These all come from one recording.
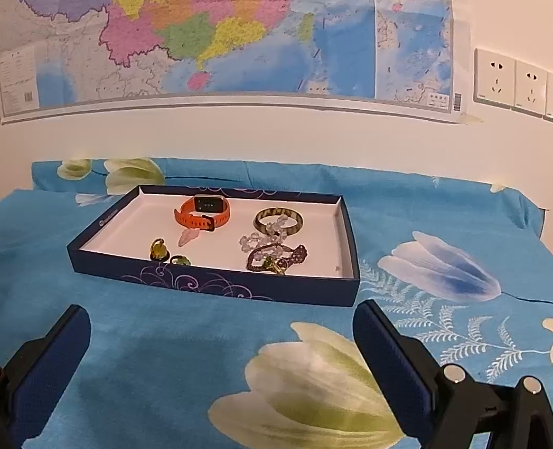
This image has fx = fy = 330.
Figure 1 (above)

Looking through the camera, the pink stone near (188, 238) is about 37.6cm away.
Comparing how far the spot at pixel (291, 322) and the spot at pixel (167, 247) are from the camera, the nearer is the spot at pixel (291, 322).
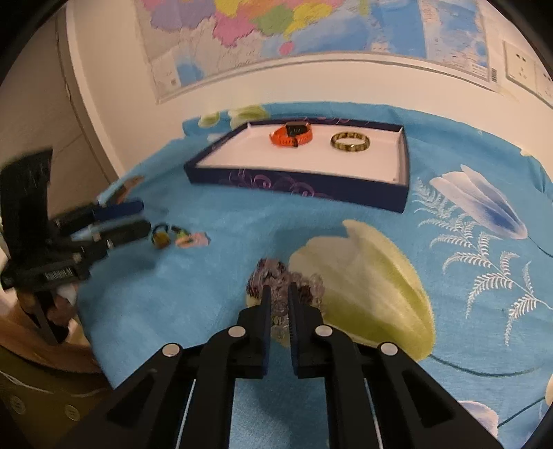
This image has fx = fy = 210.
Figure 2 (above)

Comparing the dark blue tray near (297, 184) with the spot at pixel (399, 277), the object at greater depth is the dark blue tray near (297, 184).
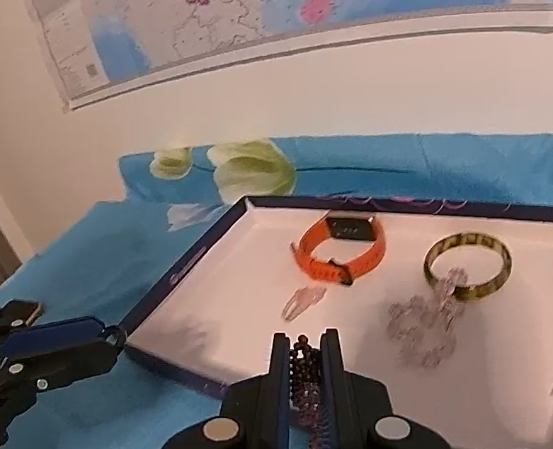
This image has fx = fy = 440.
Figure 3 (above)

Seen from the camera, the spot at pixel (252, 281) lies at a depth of 34.6cm.
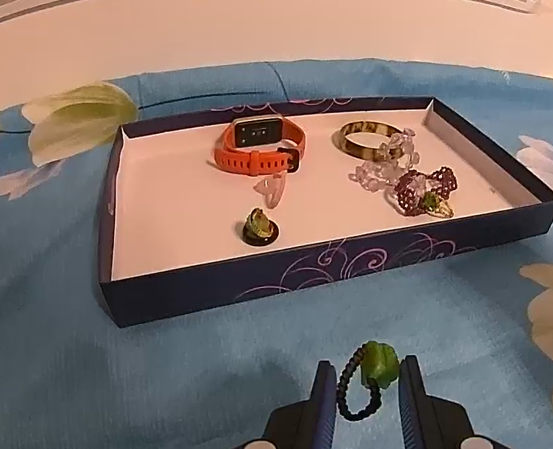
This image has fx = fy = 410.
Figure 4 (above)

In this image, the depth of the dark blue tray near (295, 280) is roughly 21.4cm.
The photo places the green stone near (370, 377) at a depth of 11.6cm.
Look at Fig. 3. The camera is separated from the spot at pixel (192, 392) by 26.8cm.
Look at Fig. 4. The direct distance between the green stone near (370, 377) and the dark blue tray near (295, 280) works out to 10.1cm.
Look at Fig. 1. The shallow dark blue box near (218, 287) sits 29.0cm from the camera.
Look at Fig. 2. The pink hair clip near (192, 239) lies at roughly 20.8cm from the camera.
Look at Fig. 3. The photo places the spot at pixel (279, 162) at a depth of 46.7cm.
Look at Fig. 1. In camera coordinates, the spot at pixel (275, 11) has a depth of 40.9cm.
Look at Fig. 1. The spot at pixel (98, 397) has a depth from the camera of 17.9cm.
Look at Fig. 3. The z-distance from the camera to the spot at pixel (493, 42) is 29.7cm.
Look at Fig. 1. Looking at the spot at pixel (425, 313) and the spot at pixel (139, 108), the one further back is the spot at pixel (139, 108).
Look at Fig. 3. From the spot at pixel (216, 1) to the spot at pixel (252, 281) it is 29.4cm.
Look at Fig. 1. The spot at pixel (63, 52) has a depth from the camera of 45.0cm.
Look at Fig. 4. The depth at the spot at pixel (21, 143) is 36.4cm.
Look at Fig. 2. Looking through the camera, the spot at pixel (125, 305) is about 16.5cm away.
